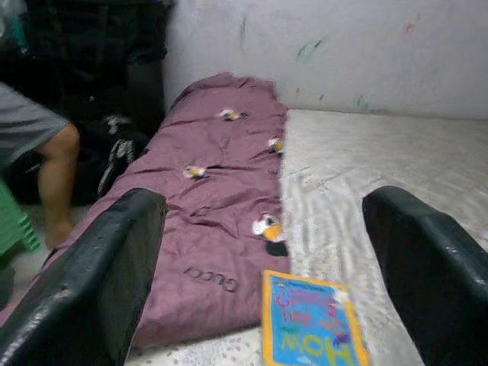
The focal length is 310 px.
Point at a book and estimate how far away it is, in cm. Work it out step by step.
Location: (310, 325)
Edges: (263, 318), (356, 318)
Span in pixels = 356 - 263 = 93 px
True span ≈ 15.1 cm
Distance from the camera = focal length · true span / span in pixels = 310 · 15.1 / 93 = 50.3 cm
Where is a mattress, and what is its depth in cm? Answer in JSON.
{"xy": [341, 155], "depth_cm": 103.5}
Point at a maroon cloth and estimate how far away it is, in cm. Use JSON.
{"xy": [212, 262], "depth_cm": 53.4}
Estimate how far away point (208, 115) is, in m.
1.219
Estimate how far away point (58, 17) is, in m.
1.064
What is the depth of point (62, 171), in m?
1.021
